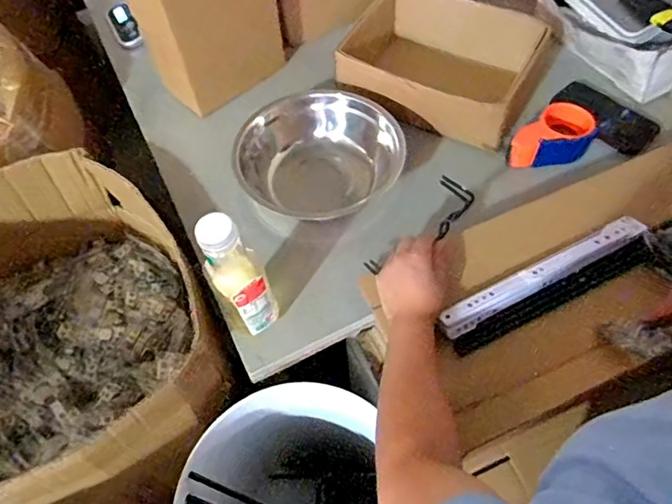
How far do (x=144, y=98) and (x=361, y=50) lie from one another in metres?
0.42

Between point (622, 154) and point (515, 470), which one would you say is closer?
point (515, 470)

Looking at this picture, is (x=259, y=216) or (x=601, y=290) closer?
(x=601, y=290)

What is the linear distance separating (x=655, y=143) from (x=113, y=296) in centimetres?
95.4

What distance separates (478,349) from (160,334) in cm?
54.6

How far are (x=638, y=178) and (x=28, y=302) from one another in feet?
3.30

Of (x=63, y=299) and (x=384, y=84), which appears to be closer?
(x=384, y=84)

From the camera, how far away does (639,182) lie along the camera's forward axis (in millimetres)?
716

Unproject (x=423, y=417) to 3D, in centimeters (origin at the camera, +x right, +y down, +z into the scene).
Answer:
(8.2, 15.4, 47.3)

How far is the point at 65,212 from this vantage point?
2.947 feet

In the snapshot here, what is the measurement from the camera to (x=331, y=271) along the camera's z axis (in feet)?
2.37

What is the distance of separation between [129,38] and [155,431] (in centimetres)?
79.2

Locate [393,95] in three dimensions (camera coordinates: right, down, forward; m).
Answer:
(0.091, -0.248, 0.806)

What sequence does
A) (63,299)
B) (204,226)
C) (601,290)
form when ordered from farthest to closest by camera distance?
(63,299)
(601,290)
(204,226)

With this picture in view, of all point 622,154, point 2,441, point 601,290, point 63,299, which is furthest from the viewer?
point 63,299

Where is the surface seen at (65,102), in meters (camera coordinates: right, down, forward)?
(-0.486, -0.268, 0.910)

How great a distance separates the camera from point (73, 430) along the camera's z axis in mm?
741

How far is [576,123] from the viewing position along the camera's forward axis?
813 mm

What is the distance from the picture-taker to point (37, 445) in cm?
71.4

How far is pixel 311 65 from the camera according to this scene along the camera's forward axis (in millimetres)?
1046

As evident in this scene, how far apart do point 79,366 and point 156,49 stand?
0.54 meters

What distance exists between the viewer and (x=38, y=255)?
95.0 cm

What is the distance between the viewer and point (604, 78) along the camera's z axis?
0.87 meters
